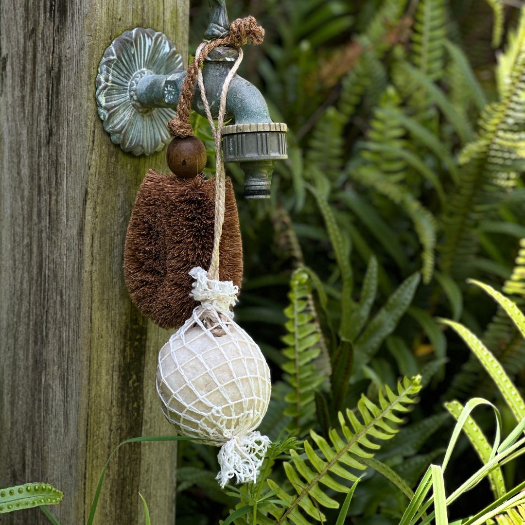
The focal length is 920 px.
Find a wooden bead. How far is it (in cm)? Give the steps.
Pixel: (186, 156)
Opposite edges: (184, 137), (188, 178)
Apparent span = sqrt((188 - 184)**2 + (178 - 137)**2) = 41 px
True span ~ 2.4 cm
Distance = focal length * true span / apparent span = 920 * 2.4 / 41 = 53.9 cm
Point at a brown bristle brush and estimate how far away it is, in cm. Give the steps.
Pixel: (177, 236)
Opposite edges: (162, 326), (195, 137)
Apparent span = sqrt((195 - 162)**2 + (326 - 137)**2) = 192 px
True span ~ 11.5 cm
Distance = focal length * true span / apparent span = 920 * 11.5 / 192 = 55.1 cm
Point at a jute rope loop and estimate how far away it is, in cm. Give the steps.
Pixel: (186, 96)
Opposite edges: (168, 130), (249, 16)
Apparent span = sqrt((249 - 168)**2 + (130 - 16)**2) = 140 px
True span ~ 8.1 cm
Distance = focal length * true span / apparent span = 920 * 8.1 / 140 = 53.2 cm
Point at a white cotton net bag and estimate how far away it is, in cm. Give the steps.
Pixel: (216, 380)
Opposite edges: (194, 269), (238, 481)
Apparent span = sqrt((238 - 194)**2 + (481 - 269)**2) = 217 px
True span ~ 12.4 cm
Distance = focal length * true span / apparent span = 920 * 12.4 / 217 = 52.6 cm
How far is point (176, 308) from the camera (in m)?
0.545
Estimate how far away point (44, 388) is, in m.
0.625
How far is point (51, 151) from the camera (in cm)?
60.1
